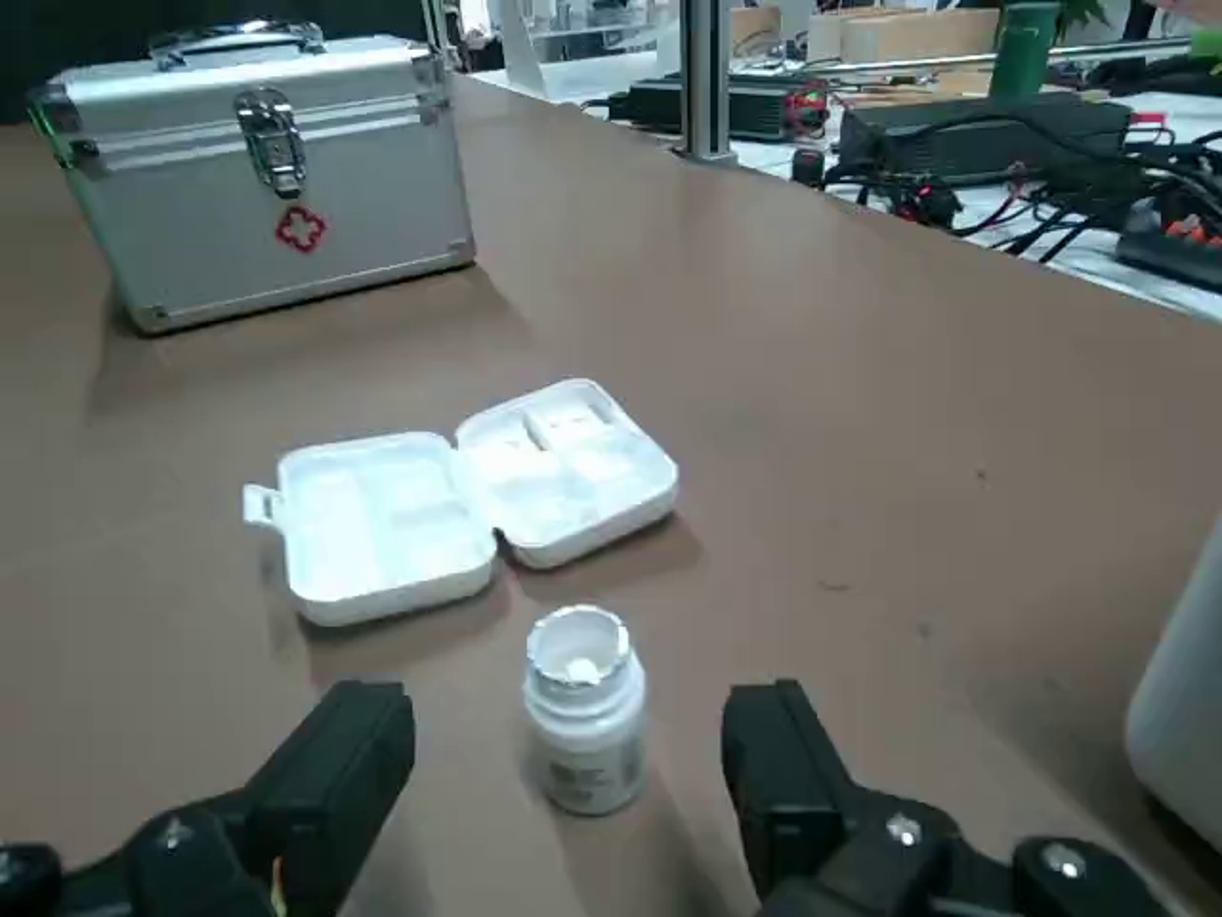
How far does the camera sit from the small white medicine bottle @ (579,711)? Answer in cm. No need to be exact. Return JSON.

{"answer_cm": 19}

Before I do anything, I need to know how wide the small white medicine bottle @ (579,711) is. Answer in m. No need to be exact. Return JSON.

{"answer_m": 0.03}

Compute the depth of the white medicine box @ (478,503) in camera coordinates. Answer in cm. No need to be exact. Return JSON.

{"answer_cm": 31}

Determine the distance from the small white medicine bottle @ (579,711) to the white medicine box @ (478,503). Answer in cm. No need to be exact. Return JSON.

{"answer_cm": 14}

